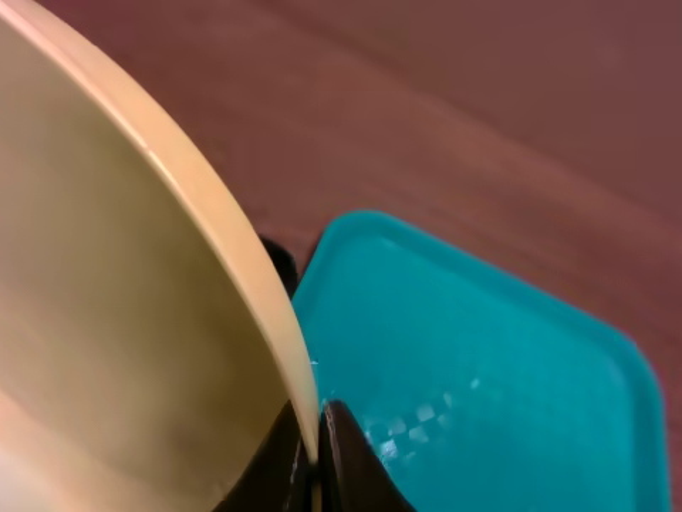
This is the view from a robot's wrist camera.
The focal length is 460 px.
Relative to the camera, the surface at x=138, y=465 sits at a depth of 0.14 m.
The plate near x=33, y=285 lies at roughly 0.12 m from the camera.
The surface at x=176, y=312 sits 0.10 m from the camera.
